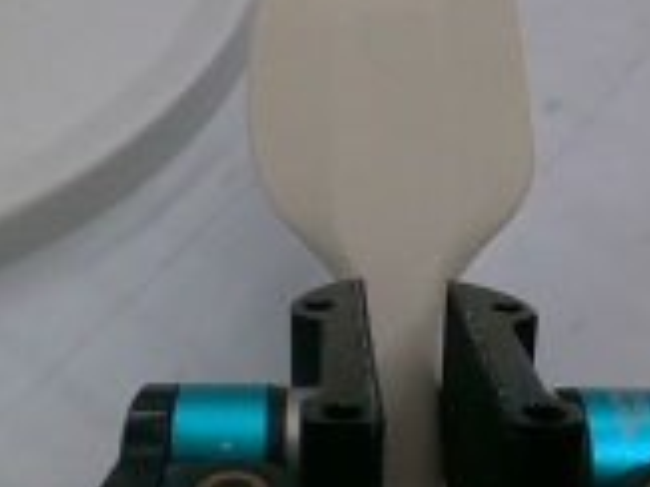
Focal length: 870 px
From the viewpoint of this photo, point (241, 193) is 7 in away.
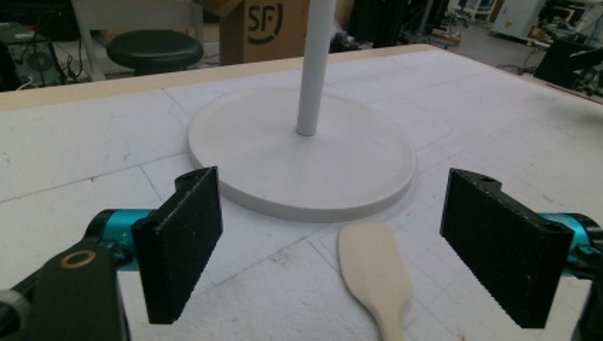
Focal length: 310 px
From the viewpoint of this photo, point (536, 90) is 22 in away.
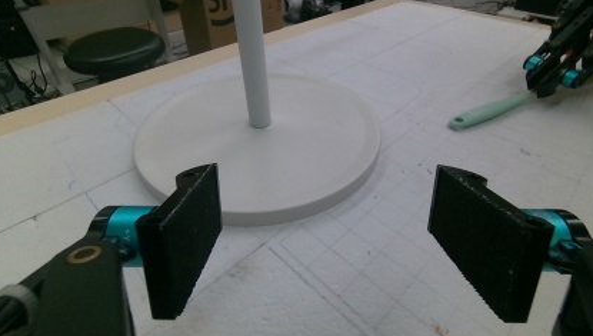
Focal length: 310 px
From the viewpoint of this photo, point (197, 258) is 3 in away.
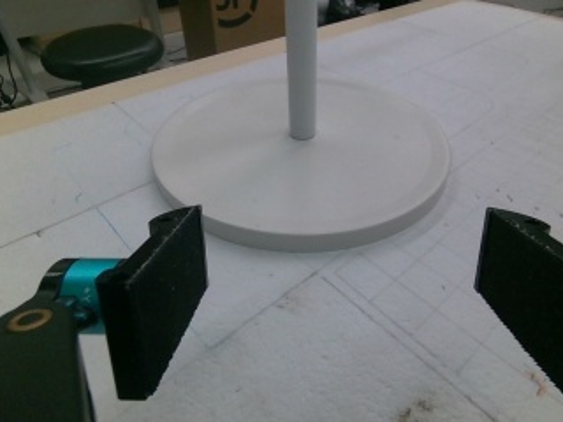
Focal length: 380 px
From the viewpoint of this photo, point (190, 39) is 69 in away.
